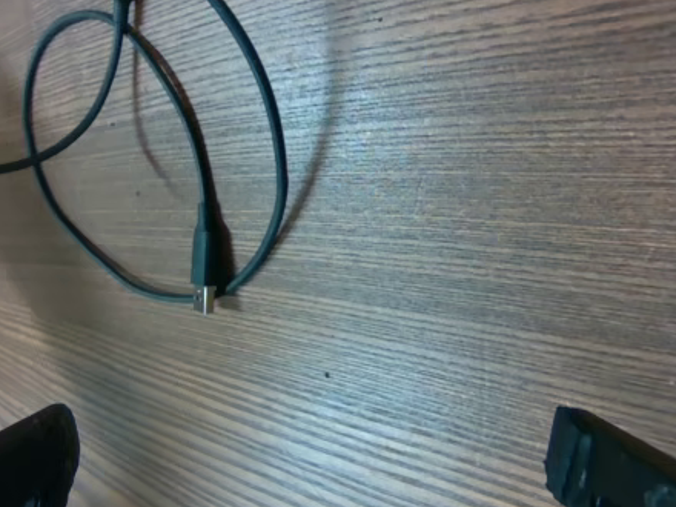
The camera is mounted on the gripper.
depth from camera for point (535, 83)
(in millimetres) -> Roughly 139 mm.
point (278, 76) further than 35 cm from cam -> nope
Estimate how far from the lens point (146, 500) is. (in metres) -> Maybe 0.306 m.
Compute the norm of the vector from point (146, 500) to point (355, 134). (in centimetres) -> roughly 26.7 cm
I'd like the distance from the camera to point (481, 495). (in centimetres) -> The camera is 17.3 cm from point (481, 495).
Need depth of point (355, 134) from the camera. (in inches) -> Roughly 6.8 in.
